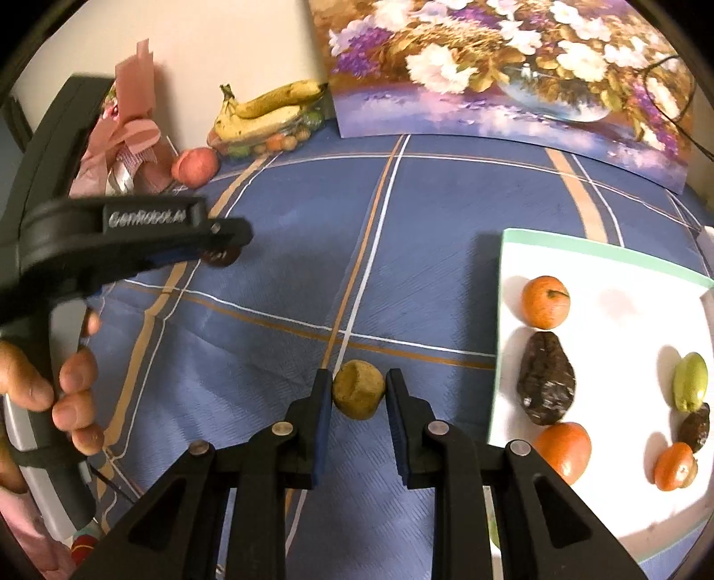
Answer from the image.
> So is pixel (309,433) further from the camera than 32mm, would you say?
Yes.
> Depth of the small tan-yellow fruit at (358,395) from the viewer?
104mm.
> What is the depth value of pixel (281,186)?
304mm.
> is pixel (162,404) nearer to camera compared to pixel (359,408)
No.
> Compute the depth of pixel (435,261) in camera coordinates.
198mm.
